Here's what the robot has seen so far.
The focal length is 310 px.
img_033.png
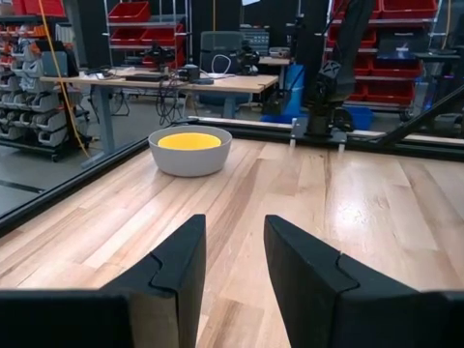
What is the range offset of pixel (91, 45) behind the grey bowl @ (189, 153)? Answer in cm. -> about 334.2 cm
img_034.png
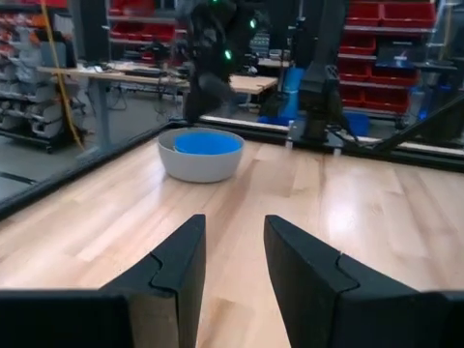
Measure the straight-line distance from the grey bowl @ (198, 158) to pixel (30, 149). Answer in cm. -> about 303.9 cm
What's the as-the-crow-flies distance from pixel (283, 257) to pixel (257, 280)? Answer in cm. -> about 26.9 cm
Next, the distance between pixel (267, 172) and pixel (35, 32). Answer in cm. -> about 304.6 cm
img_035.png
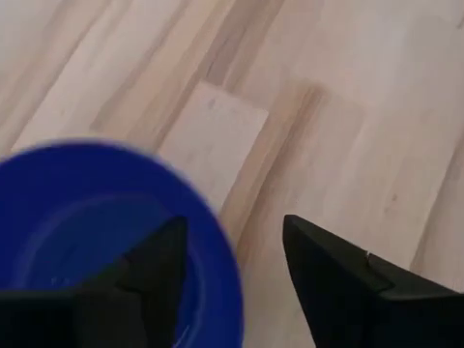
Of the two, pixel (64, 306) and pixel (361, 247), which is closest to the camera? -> pixel (64, 306)
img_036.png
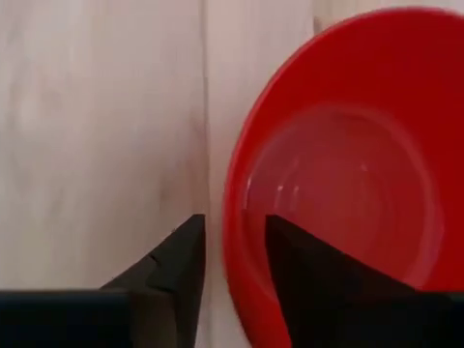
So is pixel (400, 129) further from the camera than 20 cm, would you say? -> no
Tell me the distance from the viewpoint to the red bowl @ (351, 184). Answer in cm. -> about 13.0 cm
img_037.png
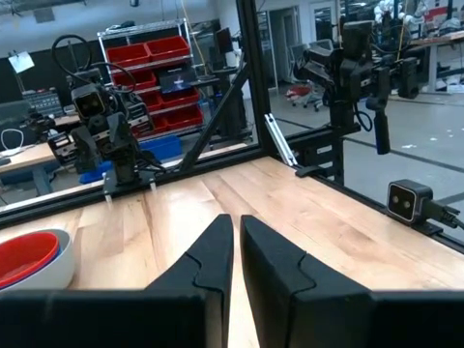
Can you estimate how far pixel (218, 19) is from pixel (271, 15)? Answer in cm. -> about 93.8 cm
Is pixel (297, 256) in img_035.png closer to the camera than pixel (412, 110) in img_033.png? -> yes
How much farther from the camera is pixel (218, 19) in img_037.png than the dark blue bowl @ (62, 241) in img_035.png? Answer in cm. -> 418.9 cm
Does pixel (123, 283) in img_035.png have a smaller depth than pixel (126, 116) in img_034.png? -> yes
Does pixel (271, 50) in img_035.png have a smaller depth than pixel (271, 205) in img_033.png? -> yes
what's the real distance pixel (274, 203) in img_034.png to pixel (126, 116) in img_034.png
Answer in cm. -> about 361.1 cm
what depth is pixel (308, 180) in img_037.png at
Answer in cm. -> about 66.5 cm
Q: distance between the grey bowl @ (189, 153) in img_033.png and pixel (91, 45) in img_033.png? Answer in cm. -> about 409.4 cm
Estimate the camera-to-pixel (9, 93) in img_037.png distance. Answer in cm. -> about 373.7 cm
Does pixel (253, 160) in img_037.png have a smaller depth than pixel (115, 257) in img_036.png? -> no
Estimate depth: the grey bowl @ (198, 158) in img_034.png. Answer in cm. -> about 51.1 cm
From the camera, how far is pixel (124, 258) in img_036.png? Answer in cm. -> about 11.2 cm
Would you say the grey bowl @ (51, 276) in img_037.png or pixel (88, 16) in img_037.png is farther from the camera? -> pixel (88, 16) in img_037.png
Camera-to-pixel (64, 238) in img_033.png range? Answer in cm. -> about 38.5 cm
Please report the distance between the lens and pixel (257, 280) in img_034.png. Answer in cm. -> about 33.8 cm
